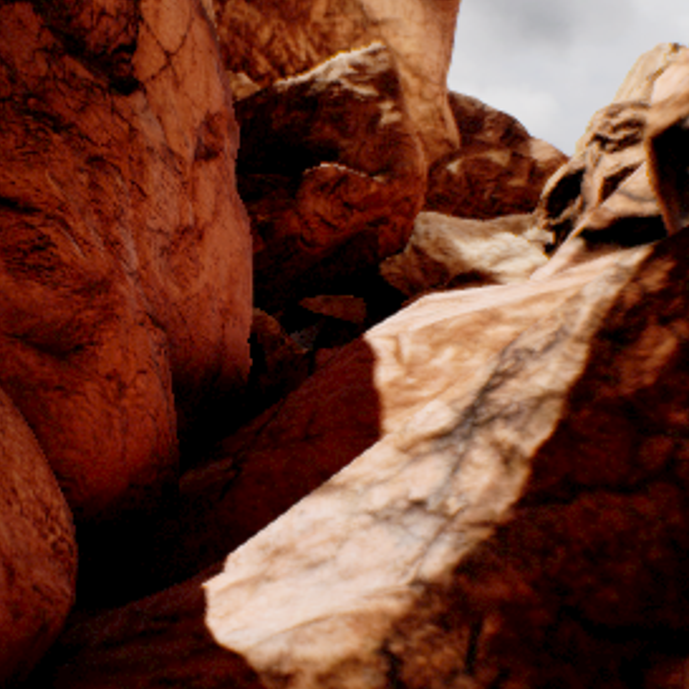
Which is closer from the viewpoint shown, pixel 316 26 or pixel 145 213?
pixel 145 213

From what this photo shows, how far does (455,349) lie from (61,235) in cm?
741

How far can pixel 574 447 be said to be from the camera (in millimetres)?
9424

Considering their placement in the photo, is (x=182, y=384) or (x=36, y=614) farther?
(x=182, y=384)

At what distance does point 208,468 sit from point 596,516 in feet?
27.8

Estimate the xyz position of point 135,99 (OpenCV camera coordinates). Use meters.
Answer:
(-4.68, -5.46, 17.22)

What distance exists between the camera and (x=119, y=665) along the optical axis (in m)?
8.42

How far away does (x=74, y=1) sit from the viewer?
54.3ft

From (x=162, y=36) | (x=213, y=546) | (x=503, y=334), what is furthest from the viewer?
(x=162, y=36)

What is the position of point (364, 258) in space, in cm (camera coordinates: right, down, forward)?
(68, -443, 4218)

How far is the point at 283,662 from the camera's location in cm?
803

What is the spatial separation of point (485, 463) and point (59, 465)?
5636 mm

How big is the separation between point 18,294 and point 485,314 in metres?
8.85

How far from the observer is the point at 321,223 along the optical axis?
36106mm

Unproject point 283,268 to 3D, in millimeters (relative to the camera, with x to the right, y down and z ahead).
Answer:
(-3030, -3545, 37563)

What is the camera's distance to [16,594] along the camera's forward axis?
8.07 m

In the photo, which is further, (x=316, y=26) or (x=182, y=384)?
(x=316, y=26)

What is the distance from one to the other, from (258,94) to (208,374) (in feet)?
80.6

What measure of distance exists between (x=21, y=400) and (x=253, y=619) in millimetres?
4254

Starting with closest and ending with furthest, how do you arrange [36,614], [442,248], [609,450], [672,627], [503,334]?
[36,614]
[672,627]
[609,450]
[503,334]
[442,248]

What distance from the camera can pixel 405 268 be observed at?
4320cm

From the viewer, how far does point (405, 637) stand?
8.48 metres

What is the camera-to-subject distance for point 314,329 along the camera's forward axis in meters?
58.8
